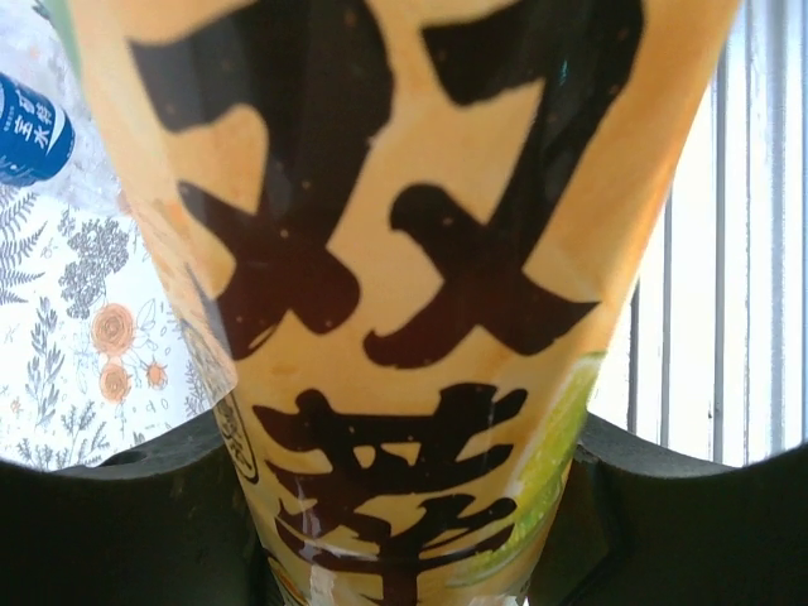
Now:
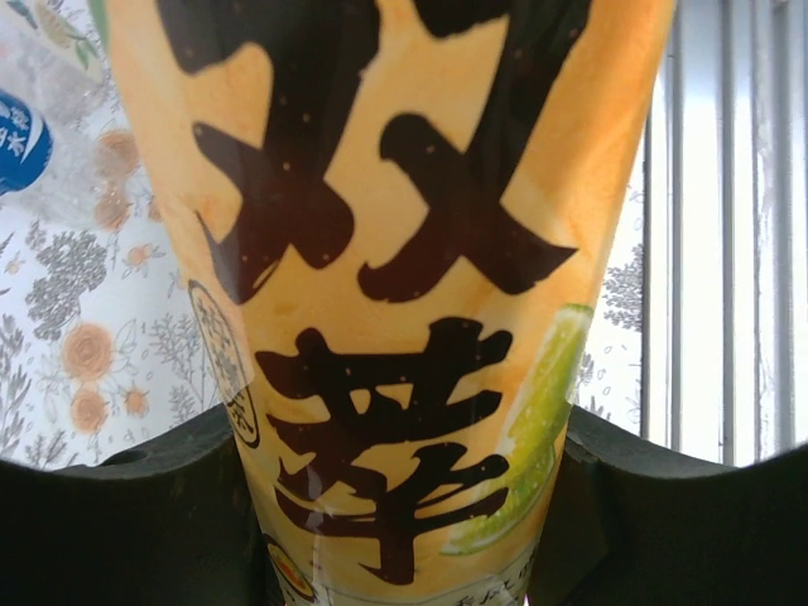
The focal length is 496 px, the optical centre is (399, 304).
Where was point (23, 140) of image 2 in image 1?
[47, 134]
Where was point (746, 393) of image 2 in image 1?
[736, 366]
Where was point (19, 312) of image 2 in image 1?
[53, 293]
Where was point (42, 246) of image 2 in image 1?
[72, 233]
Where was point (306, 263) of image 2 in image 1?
moved
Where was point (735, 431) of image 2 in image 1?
[724, 403]
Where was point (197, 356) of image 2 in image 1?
hidden
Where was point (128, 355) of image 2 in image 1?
[148, 332]
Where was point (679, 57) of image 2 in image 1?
hidden
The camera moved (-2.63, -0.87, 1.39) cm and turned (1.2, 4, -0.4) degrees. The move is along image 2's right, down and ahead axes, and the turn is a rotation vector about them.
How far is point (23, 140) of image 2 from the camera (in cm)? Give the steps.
Match in image 1: (47, 134)
Lens distortion: small
With the camera's turn undone = (47, 134) rotated by (-1.2, -4, 0.4) degrees = (-4, 134)
Shift in x = -4 - 23 = -27 px
Pixels from centre = -4 - 399 = -403 px
Depth = (focal length * move right - pixels from centre * move ahead) / shift = (496 * (-2.63) - (-403) * 1.39) / (-27) = (-1304.48 - (-560.17)) / (-27) = -744.31 / (-27) = 27.6 cm
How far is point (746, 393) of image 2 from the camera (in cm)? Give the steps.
Match in image 1: (736, 366)
Lens distortion: small
With the camera's turn undone = (736, 366) rotated by (-1.2, -4, 0.4) degrees = (688, 376)
Shift in x = 688 - 746 = -58 px
Pixels from centre = 688 - 399 = 289 px
Depth = (focal length * move right - pixels from centre * move ahead) / shift = (496 * (-2.63) - 289 * 1.39) / (-58) = (-1304.48 - 401.71) / (-58) = -1706.19 / (-58) = 29.4 cm
